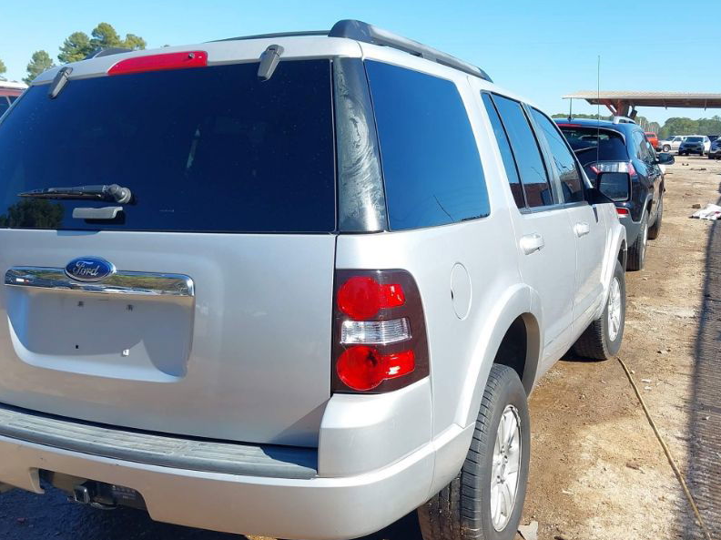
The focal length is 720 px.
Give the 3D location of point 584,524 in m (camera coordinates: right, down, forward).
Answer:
(1.02, 1.16, 3.30)

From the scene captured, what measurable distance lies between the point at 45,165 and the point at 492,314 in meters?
1.74

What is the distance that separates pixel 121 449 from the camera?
2220 mm

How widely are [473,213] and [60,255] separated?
4.98 feet

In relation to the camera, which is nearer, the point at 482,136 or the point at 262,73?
the point at 262,73

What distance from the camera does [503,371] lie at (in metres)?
2.88

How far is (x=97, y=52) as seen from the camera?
3.04 metres

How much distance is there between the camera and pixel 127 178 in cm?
241

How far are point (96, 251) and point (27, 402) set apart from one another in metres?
0.66

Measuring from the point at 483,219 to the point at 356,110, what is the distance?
839mm

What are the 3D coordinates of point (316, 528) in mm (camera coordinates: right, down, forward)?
(-131, 765, 2119)

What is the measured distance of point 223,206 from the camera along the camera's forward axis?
224 cm

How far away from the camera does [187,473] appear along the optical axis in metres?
2.12

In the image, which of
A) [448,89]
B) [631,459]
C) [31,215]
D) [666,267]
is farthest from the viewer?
[666,267]

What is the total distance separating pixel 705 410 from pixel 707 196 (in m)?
16.3

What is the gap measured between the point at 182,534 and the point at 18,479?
961mm

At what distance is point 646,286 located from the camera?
854cm

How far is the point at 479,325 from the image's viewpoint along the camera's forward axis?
8.54ft

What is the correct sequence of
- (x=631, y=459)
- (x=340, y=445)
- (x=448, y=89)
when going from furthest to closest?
(x=631, y=459)
(x=448, y=89)
(x=340, y=445)

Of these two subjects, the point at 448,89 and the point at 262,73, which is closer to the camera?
the point at 262,73

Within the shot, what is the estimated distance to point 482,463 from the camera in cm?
261

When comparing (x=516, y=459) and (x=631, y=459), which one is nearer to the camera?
(x=516, y=459)

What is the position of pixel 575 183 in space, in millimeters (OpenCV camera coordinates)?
(1374, -552, 4671)
